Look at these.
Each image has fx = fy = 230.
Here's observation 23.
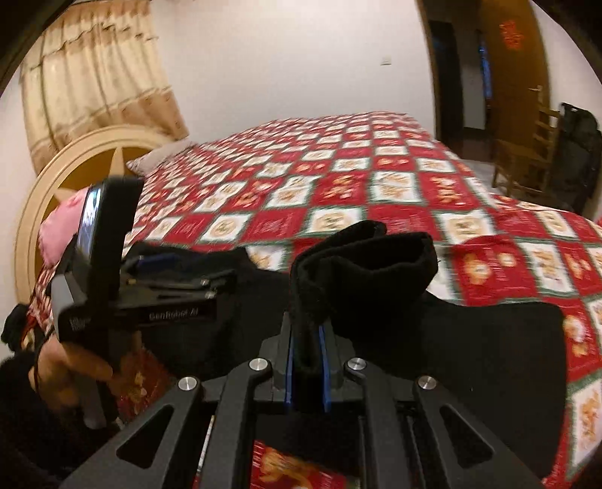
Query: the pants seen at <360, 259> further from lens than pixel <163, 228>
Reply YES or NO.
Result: NO
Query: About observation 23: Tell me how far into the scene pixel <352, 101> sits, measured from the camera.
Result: About 1809 mm from the camera.
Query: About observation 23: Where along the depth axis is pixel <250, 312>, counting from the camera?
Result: It's about 213 mm away.
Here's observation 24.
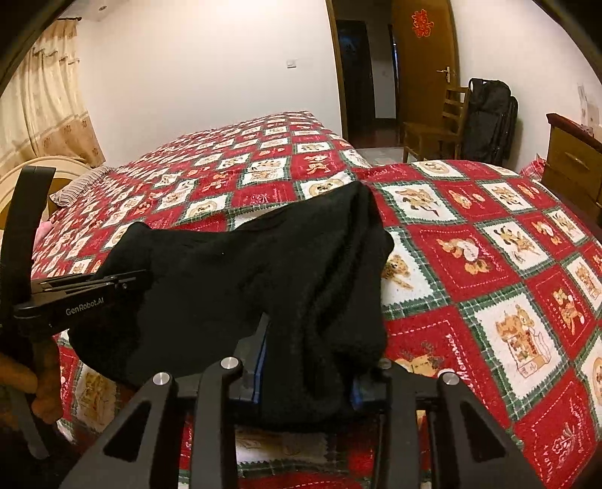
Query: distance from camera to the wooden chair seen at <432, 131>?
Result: Maybe 1388 mm.
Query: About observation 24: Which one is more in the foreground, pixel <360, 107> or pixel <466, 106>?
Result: Looks like pixel <466, 106>.
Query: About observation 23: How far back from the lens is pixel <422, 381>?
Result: 63 mm or so.
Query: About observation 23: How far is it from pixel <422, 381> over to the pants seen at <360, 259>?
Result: It comes to 82 mm.
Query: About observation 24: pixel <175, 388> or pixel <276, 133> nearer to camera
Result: Pixel <175, 388> is in front.
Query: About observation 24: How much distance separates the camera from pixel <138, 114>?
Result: Depth: 1542 mm.
